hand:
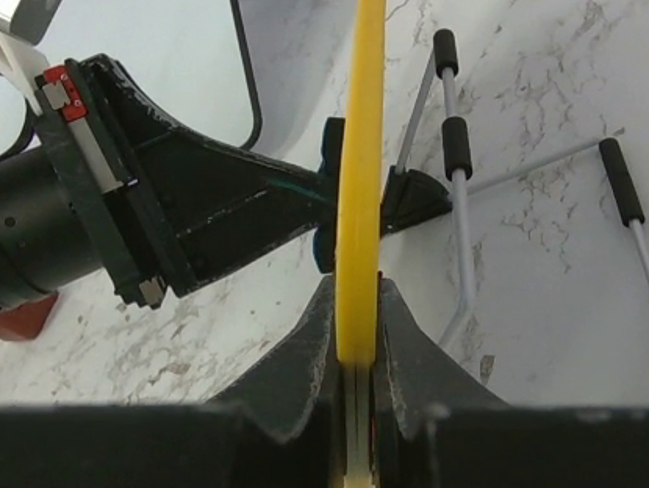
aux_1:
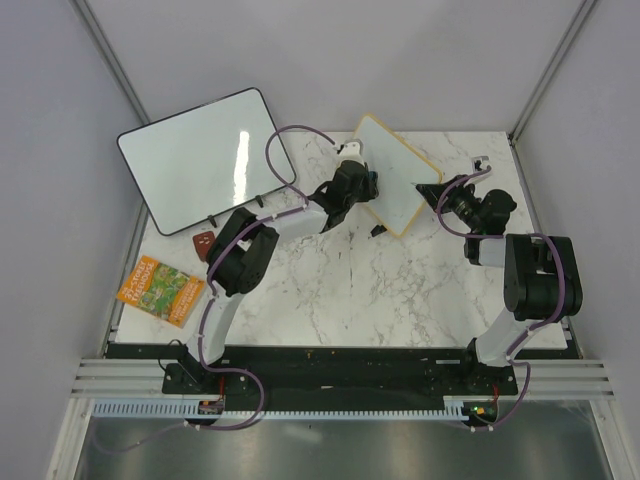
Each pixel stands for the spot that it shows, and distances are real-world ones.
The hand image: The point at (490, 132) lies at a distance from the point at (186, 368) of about 10.3 in.
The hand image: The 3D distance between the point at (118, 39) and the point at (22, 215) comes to 15.9 in.
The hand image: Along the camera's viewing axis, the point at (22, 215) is 9.4 in out.
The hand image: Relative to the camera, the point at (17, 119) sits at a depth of 27.2 in.
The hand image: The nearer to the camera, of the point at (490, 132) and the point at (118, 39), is the point at (490, 132).
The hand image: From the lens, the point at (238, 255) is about 10.4 in away.
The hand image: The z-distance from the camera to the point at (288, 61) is 23.7 in.
